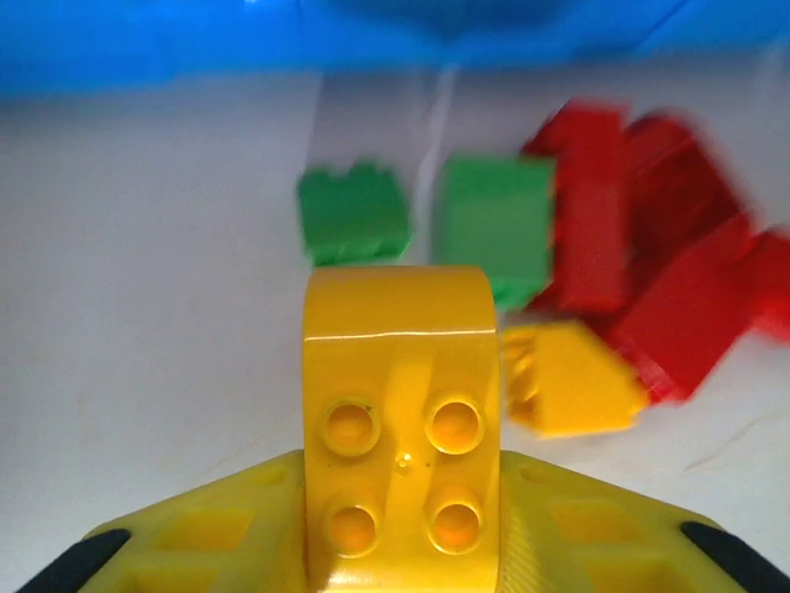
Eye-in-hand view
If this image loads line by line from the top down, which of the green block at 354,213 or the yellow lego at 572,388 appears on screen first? The green block
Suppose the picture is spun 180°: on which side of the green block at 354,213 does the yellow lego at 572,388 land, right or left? Left
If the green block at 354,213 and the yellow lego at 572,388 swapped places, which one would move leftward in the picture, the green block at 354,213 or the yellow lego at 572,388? The yellow lego
